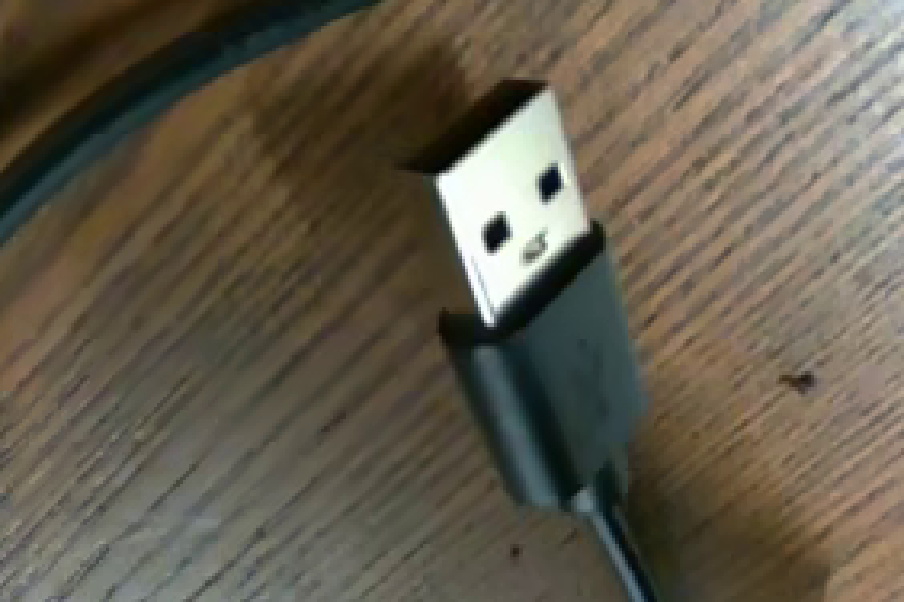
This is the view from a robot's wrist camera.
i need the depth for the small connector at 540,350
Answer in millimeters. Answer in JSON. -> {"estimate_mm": 75}
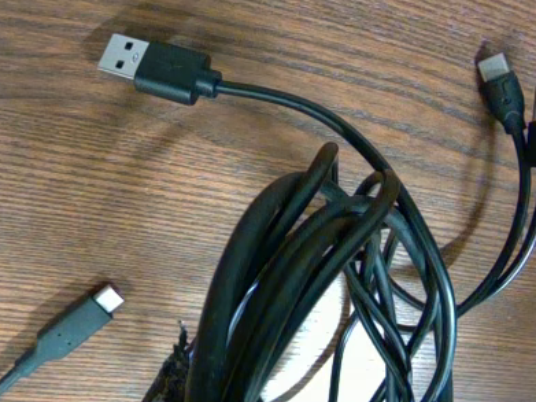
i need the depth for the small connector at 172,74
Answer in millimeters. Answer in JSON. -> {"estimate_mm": 124}
